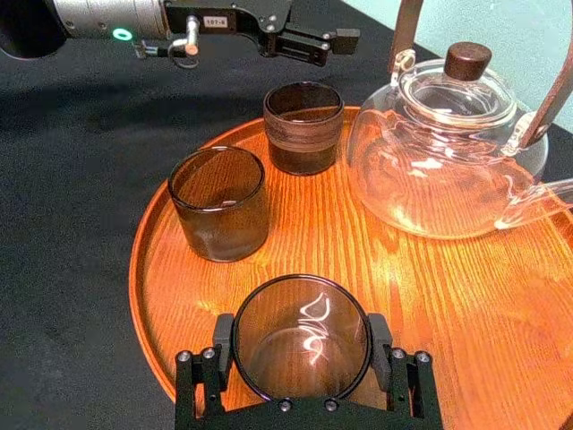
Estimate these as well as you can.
When the round wooden tray at (430, 296) and the surface at (321, 87) are compared by camera distance, the farther is the surface at (321, 87).
distance from the round wooden tray at (430, 296) to the surface at (94, 142) is roughly 36.2 cm
The photo places the surface at (94, 142) at a depth of 37.8 cm.
The straight-line distance between the surface at (473, 38) and the surface at (161, 271) is 47.7 cm.
The camera sees the surface at (161, 271) at a depth of 25.8 cm.
A straight line from the surface at (126, 336) to the surface at (100, 263) would be 7.0 cm long.
Measured from the camera, the farther of the surface at (126, 336) and the surface at (473, 38) is the surface at (473, 38).
The surface at (406, 306) lies at roughly 23.3 cm from the camera.
